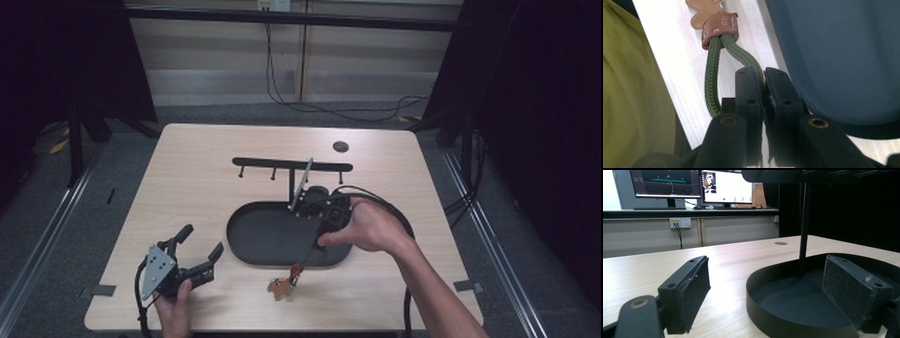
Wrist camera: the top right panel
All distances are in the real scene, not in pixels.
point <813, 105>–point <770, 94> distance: 15.4 centimeters.
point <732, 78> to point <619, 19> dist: 18.1 centimeters.
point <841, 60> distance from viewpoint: 22.4 centimeters.
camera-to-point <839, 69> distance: 22.6 centimeters.
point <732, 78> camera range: 24.0 centimeters.
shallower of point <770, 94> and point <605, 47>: Point <770, 94>.
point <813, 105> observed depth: 23.5 centimeters.
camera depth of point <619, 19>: 28.8 centimeters.
